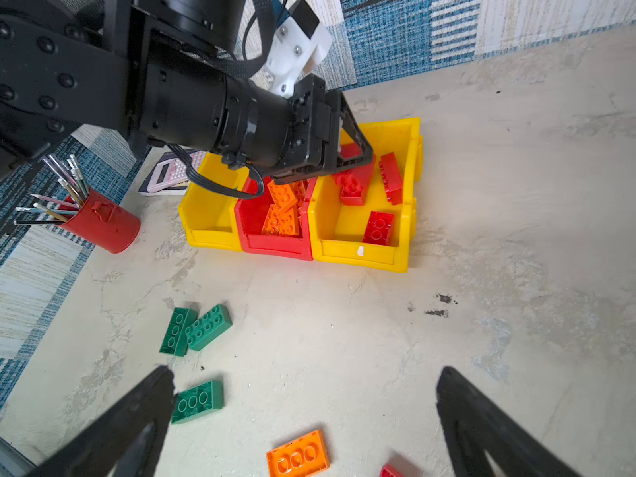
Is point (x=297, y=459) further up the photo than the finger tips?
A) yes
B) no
B
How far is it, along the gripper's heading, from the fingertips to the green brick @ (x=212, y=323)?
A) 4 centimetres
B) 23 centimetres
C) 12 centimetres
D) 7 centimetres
B
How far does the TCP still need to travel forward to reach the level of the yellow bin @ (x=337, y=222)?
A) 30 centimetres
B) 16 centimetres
A
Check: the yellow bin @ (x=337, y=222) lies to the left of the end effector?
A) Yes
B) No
B
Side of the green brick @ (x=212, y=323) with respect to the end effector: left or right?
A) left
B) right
A
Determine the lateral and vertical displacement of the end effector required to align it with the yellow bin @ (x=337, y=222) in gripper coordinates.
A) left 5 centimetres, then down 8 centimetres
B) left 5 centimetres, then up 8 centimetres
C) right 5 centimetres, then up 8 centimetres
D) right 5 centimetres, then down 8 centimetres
D
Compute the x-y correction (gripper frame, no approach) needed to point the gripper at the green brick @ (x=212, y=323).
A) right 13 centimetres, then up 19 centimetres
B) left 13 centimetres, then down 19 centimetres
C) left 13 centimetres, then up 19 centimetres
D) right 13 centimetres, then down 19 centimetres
B
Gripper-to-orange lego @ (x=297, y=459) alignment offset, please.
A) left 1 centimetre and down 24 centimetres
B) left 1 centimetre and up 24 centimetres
A
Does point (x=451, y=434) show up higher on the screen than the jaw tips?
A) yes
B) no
B
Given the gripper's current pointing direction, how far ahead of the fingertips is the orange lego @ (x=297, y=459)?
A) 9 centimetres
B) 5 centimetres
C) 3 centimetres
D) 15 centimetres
A
